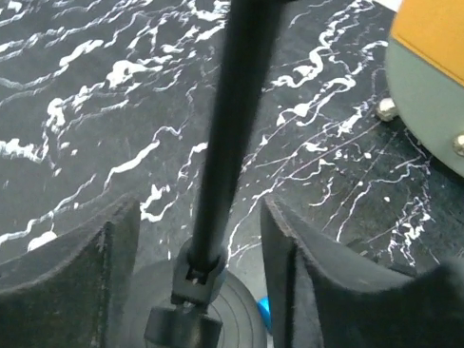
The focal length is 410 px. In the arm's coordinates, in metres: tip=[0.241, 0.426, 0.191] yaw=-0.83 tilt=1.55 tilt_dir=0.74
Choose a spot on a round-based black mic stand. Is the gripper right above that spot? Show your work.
Round-based black mic stand: pixel (193, 326)
Where the gripper would land: (183, 335)
Gap right in the image ~ 0.001 m
Gap up in the image ~ -0.035 m, after correcting for the viewing angle (in raw pixels, the point is above the landing spot)
Image right, in the arm's axes = (cos(yaw), sin(yaw)) = (cos(-0.83), sin(-0.83)) = (0.675, -0.738)
Image up, in the arm's axes = (-sin(yaw), cos(yaw)) = (0.738, 0.675)
Move = gap right * image right + gap up * image up = 0.001 * (0.675, -0.738) + (-0.035) * (0.738, 0.675) = (-0.025, -0.024) m
Target = tip + move = (0.241, 0.426) + (-0.025, -0.024) = (0.216, 0.402) m
Length of the move = sqrt((-0.025)**2 + (-0.024)**2) = 0.035 m
Lined up (within 0.02 m)? 0.035 >= 0.02, so no
